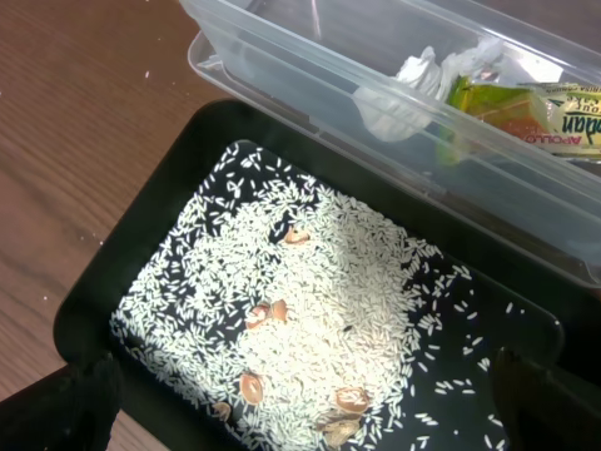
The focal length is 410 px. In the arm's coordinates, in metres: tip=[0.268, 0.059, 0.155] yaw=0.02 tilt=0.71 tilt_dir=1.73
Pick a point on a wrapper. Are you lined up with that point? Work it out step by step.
Wrapper: pixel (562, 115)
Spot straight below the gripper: (329, 345)
Gap right in the image ~ 0.146 m
Gap up in the image ~ 0.139 m
Image right, in the arm's axes = (cos(yaw), sin(yaw)) = (cos(0.02), sin(0.02)) = (1.000, 0.020)
Image up, in the arm's axes = (-sin(yaw), cos(yaw)) = (-0.020, 1.000)
Move = gap right * image right + gap up * image up = 0.146 * (1.000, 0.020) + 0.139 * (-0.020, 1.000) = (0.143, 0.142) m
Goal = tip + move = (0.268, 0.059) + (0.143, 0.142) = (0.411, 0.201) m
Length of the move = sqrt(0.143**2 + 0.142**2) = 0.202 m
Lined up (within 0.02 m)? 0.202 >= 0.02, so no
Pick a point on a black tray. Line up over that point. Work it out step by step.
Black tray: pixel (87, 301)
Spot straight below the gripper: (329, 345)
Gap right in the image ~ -0.150 m
Gap up in the image ~ 0.025 m
Image right, in the arm's axes = (cos(yaw), sin(yaw)) = (cos(0.02), sin(0.02)) = (1.000, 0.020)
Image up, in the arm's axes = (-sin(yaw), cos(yaw)) = (-0.020, 1.000)
Move = gap right * image right + gap up * image up = -0.150 * (1.000, 0.020) + 0.025 * (-0.020, 1.000) = (-0.150, 0.022) m
Goal = tip + move = (0.268, 0.059) + (-0.150, 0.022) = (0.118, 0.081) m
Length of the move = sqrt((-0.150)**2 + 0.022**2) = 0.152 m
Lined up already (within 0.02 m)? 0.152 >= 0.02, so no
